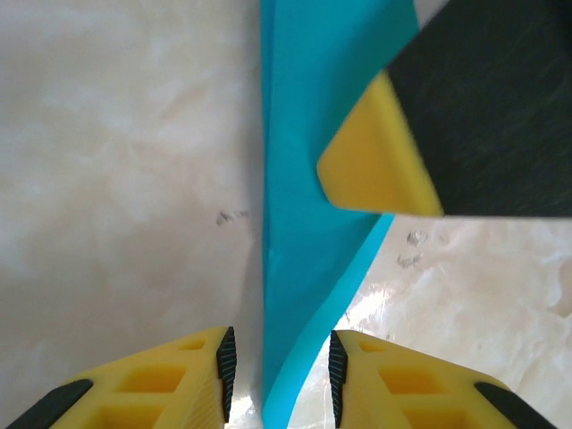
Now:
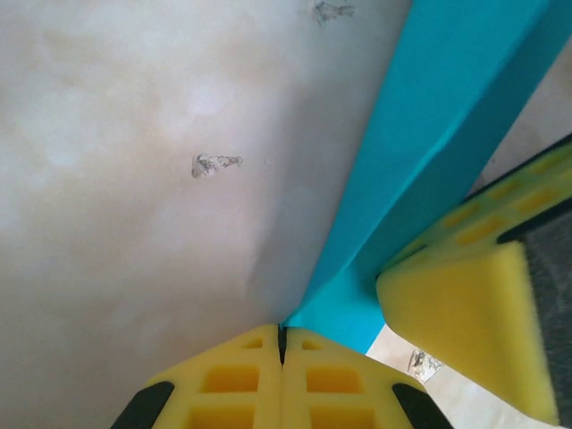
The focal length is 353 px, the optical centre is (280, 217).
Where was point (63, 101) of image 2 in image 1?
[141, 181]
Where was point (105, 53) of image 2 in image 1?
[165, 151]
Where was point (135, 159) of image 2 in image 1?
[181, 214]
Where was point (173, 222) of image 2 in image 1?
[204, 254]
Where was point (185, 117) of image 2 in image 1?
[212, 187]
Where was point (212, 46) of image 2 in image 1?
[230, 141]
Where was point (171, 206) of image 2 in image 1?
[203, 243]
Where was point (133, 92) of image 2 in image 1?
[181, 173]
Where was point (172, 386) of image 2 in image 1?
on the gripper
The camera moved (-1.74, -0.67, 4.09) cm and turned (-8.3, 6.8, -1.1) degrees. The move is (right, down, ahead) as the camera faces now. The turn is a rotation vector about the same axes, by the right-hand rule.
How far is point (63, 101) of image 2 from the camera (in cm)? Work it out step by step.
In image 1: (141, 181)
Lens distortion: small
With the camera's turn undone = (141, 181) rotated by (8.3, -6.8, 1.1) degrees = (87, 121)
Shift in x = 87 - 63 = 24 px
Pixels from centre = 87 - 280 = -193 px
Depth = (focal length · move right - pixels from centre · move ahead) / shift = (353 · (-1.74) - (-193) · 4.09) / 24 = (-614.22 - (-789.37)) / 24 = 175.15 / 24 = 7.3 cm
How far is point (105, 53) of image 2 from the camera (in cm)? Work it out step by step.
In image 1: (165, 151)
Lens distortion: small
With the camera's turn undone = (165, 151) rotated by (8.3, -6.8, 1.1) degrees = (113, 89)
Shift in y = 89 - 53 = 36 px
Pixels from centre = 89 - 217 = -128 px
Depth = (focal length · move down - pixels from centre · move ahead) / shift = (353 · (-0.67) - (-128) · 4.09) / 36 = (-236.51 - (-523.52)) / 36 = 287.01 / 36 = 8.0 cm
